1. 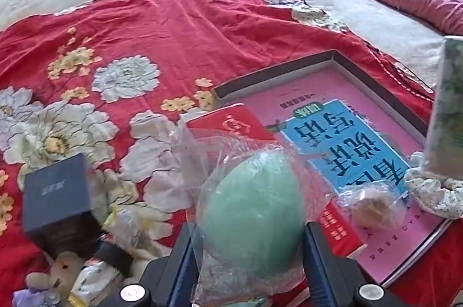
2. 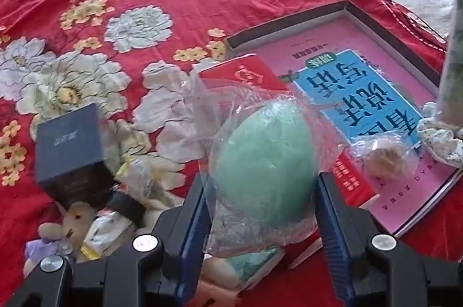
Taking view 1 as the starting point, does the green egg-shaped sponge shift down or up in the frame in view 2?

Up

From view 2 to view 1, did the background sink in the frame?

Yes

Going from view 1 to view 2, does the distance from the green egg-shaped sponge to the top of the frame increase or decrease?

Decrease

